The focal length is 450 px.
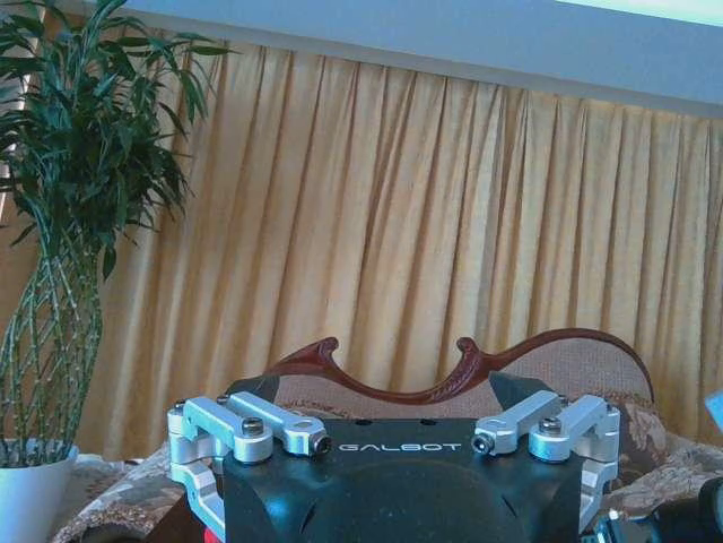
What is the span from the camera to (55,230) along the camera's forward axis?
1619 mm

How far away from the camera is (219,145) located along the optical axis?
2377 millimetres

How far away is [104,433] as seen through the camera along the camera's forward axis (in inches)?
88.97

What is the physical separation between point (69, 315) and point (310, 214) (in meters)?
1.200

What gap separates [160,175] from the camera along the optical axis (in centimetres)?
175.5

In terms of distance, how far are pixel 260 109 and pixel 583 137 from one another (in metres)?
1.801

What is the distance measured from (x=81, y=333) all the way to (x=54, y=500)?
2.055ft

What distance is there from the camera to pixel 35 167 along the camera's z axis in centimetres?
156.1

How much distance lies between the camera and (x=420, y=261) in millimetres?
2396

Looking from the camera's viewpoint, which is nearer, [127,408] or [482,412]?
[482,412]

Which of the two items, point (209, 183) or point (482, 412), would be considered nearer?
point (482, 412)

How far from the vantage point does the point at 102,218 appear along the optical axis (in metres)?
1.669

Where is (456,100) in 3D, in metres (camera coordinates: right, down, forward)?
(0.517, -0.976, 2.452)

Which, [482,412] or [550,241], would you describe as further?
[550,241]

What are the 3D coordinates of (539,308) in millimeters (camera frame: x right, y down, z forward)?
(964, 170, 2434)

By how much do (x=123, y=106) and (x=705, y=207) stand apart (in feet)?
9.746

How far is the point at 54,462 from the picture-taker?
1.639 meters

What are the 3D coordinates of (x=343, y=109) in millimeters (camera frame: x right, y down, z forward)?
(-105, -914, 2423)

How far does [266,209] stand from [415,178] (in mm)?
821

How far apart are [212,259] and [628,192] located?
7.582 ft

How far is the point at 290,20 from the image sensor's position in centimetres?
207.9
